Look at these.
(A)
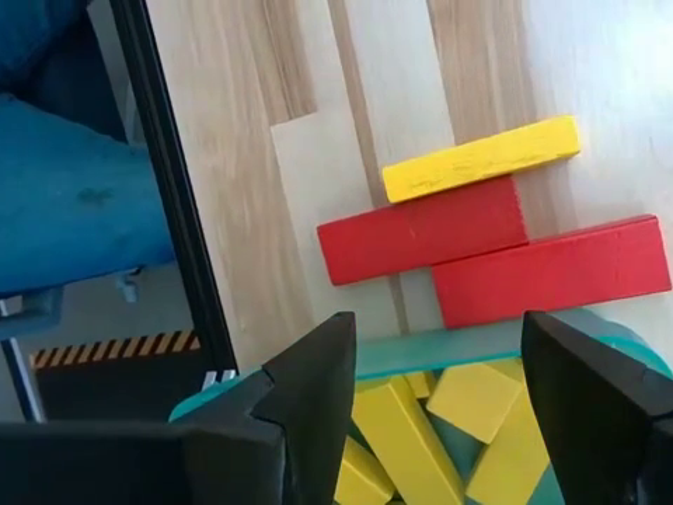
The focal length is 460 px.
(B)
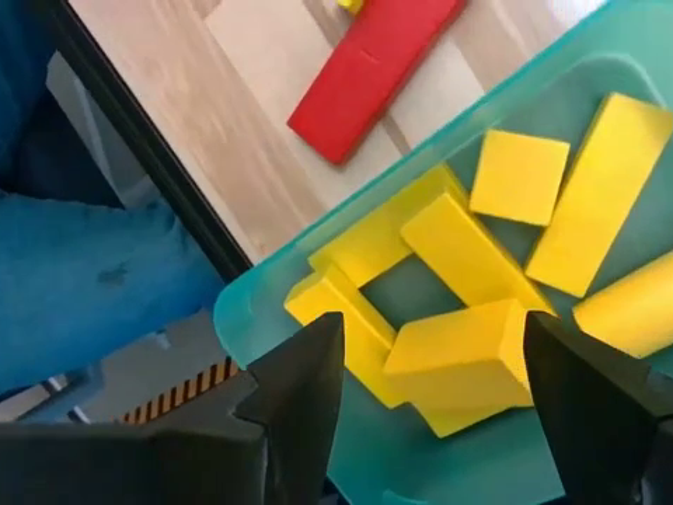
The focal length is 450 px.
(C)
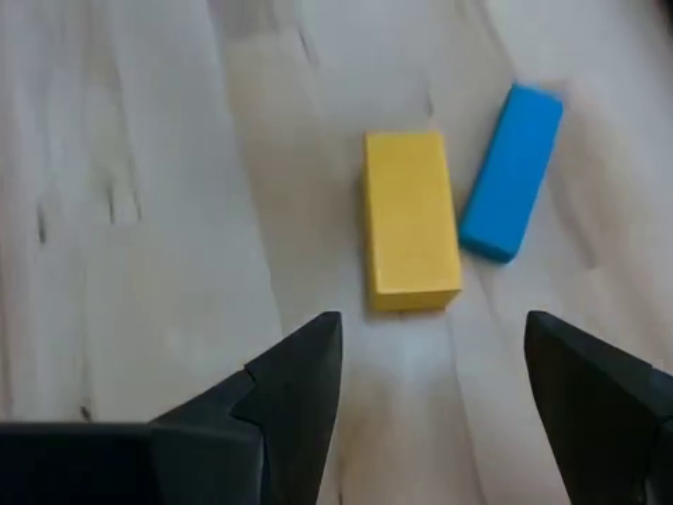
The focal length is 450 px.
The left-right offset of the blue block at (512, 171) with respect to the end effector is thirty-seven millimetres to the right.
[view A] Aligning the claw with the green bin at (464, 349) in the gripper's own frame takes fourteen millimetres to the right and thirty millimetres down.
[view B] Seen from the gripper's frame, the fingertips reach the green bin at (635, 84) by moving eighty-one millimetres to the right, fifty-six millimetres up and eighty-six millimetres forward.
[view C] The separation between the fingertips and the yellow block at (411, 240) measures fifty-three millimetres.
